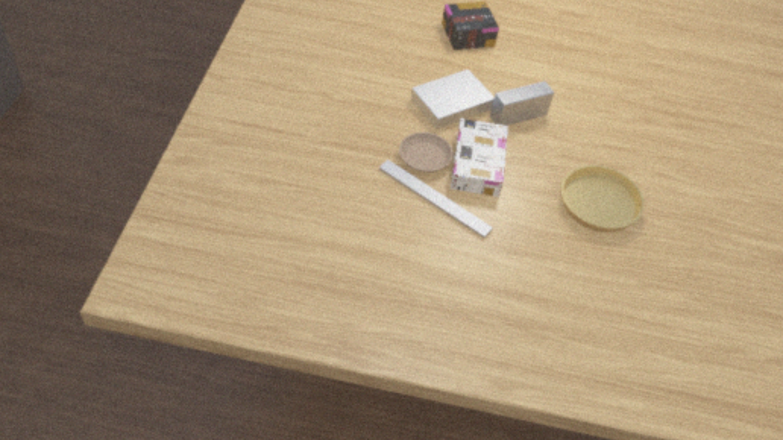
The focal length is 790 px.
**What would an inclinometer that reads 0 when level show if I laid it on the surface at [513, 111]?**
89°

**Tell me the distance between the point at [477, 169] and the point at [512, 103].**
126 mm

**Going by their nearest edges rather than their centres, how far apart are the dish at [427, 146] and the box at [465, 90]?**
22 mm

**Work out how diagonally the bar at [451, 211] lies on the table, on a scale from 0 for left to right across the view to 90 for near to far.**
39°

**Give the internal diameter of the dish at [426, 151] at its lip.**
67 mm

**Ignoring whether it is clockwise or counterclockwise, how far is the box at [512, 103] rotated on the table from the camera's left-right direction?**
24°

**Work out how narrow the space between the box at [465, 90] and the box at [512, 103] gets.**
10 mm

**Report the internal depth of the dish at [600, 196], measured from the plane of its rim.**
13 mm

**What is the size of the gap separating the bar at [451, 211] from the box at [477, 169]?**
20 mm

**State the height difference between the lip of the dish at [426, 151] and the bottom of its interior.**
10 mm

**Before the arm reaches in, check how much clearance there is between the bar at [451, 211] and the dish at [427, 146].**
8 mm

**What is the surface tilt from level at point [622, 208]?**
0°

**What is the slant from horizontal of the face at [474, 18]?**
0°

